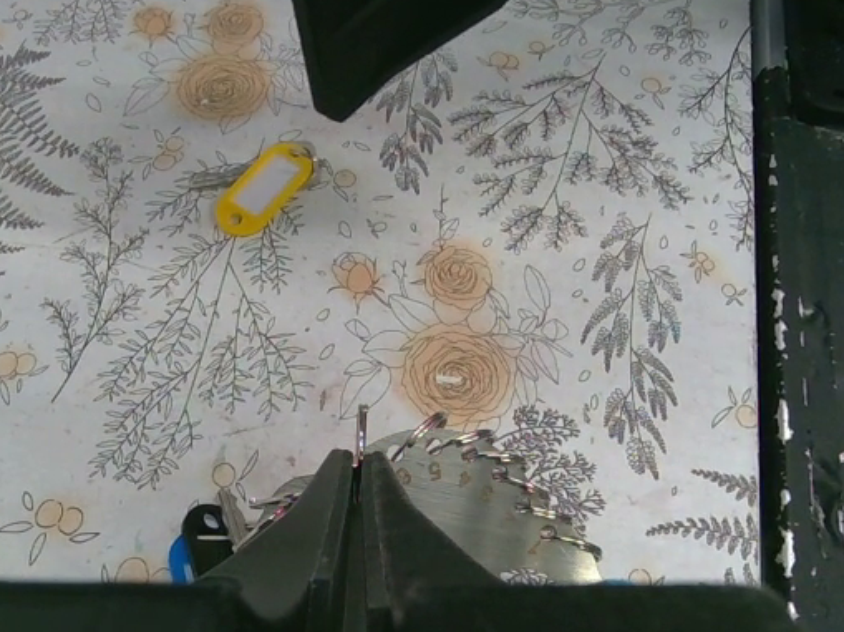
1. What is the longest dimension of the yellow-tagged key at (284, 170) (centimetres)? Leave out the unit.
5.1
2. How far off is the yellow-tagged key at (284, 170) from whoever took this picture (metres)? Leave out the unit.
0.265
